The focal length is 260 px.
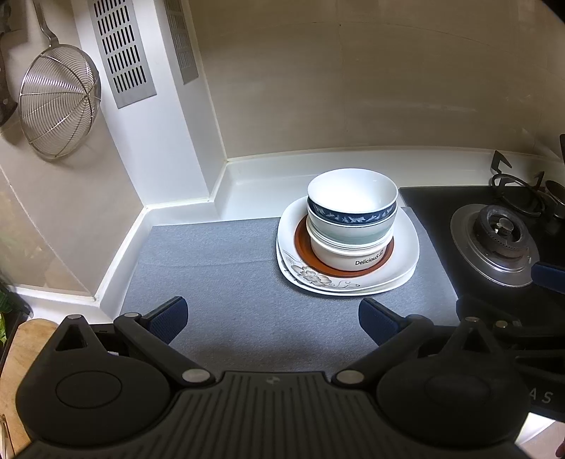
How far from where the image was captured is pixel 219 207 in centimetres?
48.1

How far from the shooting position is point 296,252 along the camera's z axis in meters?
0.364

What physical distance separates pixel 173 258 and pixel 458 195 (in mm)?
563

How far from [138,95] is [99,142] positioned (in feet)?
0.329

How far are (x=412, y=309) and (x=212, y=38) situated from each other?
552 millimetres

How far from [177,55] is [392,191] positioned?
375 millimetres

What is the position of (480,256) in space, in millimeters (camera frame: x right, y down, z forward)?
(325, 32, 321)

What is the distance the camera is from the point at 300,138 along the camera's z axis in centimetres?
51.7

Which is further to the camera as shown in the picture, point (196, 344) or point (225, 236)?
point (225, 236)

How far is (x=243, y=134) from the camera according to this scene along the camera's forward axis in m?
0.517

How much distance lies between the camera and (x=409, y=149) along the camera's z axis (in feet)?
1.639

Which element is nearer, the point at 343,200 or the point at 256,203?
the point at 343,200

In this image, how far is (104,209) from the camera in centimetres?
35.4

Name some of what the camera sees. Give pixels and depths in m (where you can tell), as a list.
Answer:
- mat (212, 275): 0.385 m
- burner (501, 237)
- wooden board (25, 339)
- wire strainer (57, 106)

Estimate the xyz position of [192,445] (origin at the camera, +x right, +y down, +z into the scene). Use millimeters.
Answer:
(-16, 40, 36)

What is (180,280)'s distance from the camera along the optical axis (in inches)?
15.04

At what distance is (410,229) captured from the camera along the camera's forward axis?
1.152ft

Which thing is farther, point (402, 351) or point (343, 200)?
point (343, 200)
